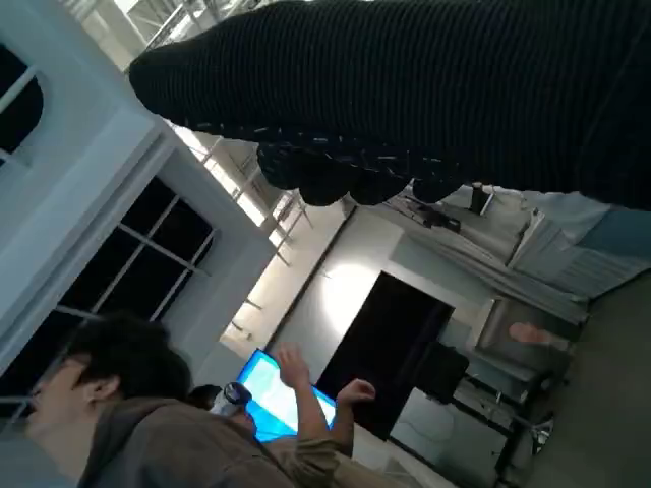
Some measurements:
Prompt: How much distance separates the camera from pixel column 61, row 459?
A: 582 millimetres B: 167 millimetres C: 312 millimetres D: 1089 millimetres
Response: A

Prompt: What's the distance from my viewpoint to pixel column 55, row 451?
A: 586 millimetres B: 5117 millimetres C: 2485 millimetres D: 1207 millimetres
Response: A

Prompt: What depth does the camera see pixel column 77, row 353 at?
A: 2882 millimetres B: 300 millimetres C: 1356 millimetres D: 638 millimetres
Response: D

